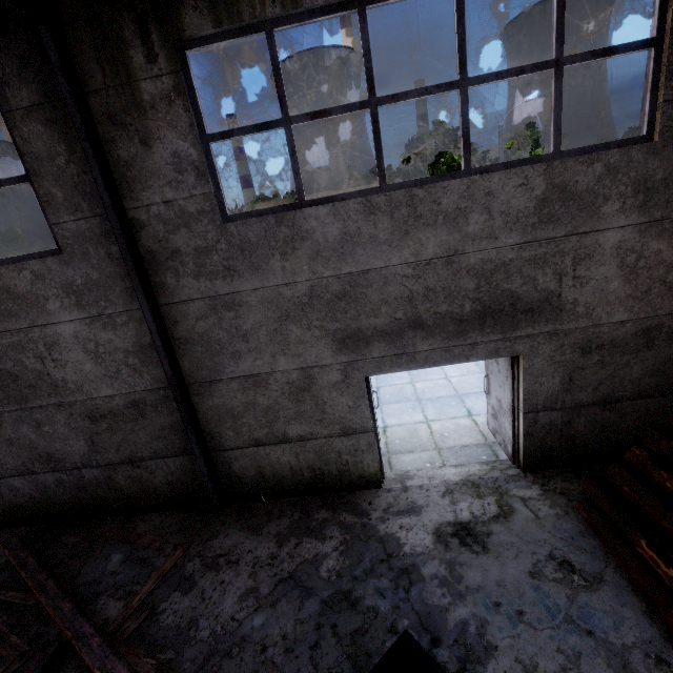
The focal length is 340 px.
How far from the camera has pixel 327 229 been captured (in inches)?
181

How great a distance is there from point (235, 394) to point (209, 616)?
115 inches

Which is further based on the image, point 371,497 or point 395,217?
point 371,497

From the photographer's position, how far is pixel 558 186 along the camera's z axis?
14.2 feet

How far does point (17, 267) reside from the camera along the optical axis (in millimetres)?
4961

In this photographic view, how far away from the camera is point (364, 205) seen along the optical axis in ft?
14.7

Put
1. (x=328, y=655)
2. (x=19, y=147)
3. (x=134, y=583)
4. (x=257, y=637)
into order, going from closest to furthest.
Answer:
(x=328, y=655)
(x=257, y=637)
(x=19, y=147)
(x=134, y=583)

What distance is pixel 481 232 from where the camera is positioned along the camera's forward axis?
4.54 metres

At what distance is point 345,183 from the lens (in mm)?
21297

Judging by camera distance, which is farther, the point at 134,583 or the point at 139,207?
the point at 134,583

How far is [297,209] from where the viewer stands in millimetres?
4543

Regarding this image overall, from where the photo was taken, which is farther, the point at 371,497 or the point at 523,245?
the point at 371,497

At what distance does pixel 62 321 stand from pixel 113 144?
2.75m

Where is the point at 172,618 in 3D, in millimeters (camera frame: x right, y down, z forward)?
(-2175, 3756, 4477)

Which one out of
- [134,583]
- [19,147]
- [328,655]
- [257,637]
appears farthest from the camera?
[134,583]

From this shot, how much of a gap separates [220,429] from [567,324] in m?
5.68

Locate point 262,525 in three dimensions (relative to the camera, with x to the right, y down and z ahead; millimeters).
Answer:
(-1250, 3184, 5676)

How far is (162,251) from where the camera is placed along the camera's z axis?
4801 millimetres

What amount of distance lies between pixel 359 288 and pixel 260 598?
4441 millimetres

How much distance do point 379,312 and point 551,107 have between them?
10.8ft

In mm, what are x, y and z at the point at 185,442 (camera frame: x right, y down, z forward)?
(-2619, 1834, 5840)

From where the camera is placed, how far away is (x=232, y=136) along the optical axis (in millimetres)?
4348

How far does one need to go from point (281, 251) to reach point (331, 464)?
367 cm
